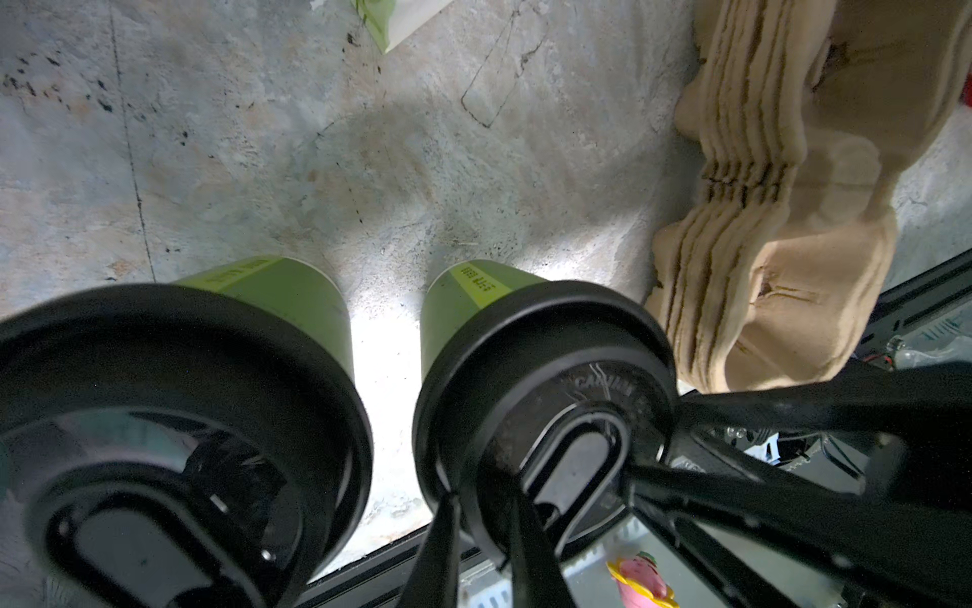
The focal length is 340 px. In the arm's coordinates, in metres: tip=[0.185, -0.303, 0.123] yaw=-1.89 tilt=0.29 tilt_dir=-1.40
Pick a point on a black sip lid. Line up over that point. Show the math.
Black sip lid: pixel (547, 369)
Where the gripper would land: (475, 510)
Offset right in the image ~ 0.017 m
Offset up in the image ~ 0.039 m
Image right, in the arm's axes = (cos(yaw), sin(yaw)) = (cos(-1.89), sin(-1.89)) = (-0.314, -0.949)
Image up, in the arm's axes = (-sin(yaw), cos(yaw)) = (0.949, -0.314)
Move = offset right * image right + offset up * image up = 0.017 * (-0.314, -0.949) + 0.039 * (0.949, -0.314) = (0.032, -0.028) m
New position = tip + move = (0.185, -0.303) + (0.032, -0.028) = (0.217, -0.331) m
Length of the move = sqrt(0.032**2 + (-0.028)**2) = 0.043 m
Already lined up (within 0.02 m)? 0.043 >= 0.02, so no
